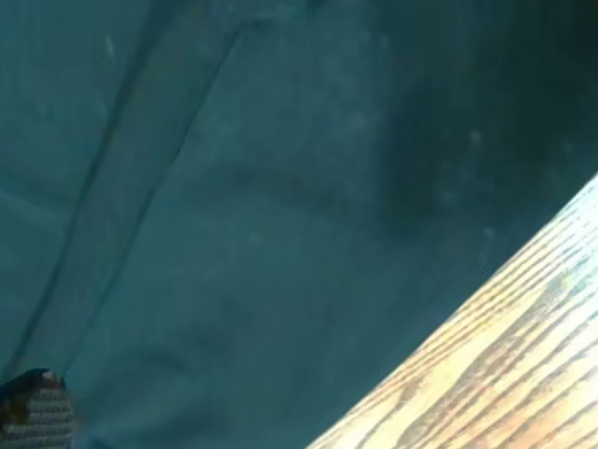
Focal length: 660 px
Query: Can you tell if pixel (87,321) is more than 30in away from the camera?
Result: No
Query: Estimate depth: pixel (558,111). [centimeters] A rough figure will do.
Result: Somewhere near 19cm.
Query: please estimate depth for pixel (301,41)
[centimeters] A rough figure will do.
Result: About 21cm.
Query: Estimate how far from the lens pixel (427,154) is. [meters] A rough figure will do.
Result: Estimated at 0.22m.
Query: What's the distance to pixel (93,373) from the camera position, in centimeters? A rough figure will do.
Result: Depth: 35cm.
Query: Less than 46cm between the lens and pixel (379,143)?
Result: Yes
